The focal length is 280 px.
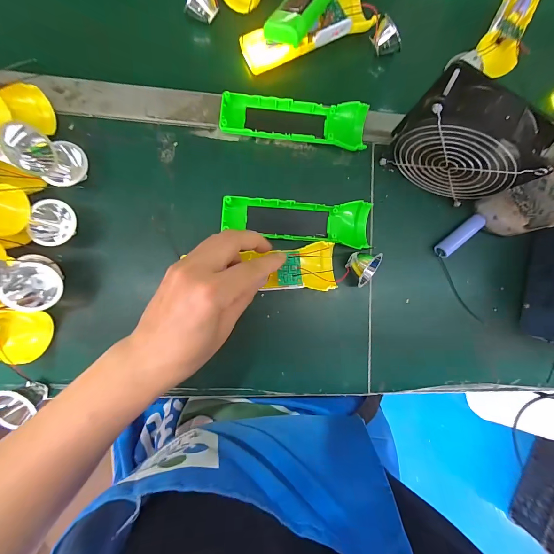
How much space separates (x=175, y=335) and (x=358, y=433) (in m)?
0.19

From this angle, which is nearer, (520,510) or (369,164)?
(369,164)

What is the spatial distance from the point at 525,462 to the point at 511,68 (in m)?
1.39

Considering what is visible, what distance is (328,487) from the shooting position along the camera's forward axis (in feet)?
0.63

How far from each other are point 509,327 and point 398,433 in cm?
98.8

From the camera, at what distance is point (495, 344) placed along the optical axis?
0.33 meters

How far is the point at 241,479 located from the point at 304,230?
0.935 ft

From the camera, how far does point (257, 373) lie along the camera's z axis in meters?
0.31

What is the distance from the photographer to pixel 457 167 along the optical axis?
263 millimetres

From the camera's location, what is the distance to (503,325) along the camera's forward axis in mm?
328

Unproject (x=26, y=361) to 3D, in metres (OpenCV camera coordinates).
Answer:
(-0.231, 0.078, 0.276)

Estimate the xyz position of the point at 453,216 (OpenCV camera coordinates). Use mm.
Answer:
(217, -74, 326)

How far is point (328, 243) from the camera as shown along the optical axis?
0.29 m

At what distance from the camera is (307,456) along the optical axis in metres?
0.22

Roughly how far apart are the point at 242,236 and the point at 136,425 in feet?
0.99

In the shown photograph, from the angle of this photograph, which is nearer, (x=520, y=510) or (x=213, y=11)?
(x=213, y=11)

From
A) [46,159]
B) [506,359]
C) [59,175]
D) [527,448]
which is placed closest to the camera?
[46,159]

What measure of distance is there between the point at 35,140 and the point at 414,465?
1.39 m

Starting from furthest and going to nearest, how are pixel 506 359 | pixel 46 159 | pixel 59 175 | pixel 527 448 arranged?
1. pixel 527 448
2. pixel 506 359
3. pixel 59 175
4. pixel 46 159

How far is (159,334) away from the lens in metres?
0.20

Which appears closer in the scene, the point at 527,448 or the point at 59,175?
the point at 59,175

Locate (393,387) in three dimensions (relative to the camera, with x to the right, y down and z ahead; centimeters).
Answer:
(13.8, 12.9, 32.3)

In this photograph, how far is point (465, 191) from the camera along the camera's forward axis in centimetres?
29.1
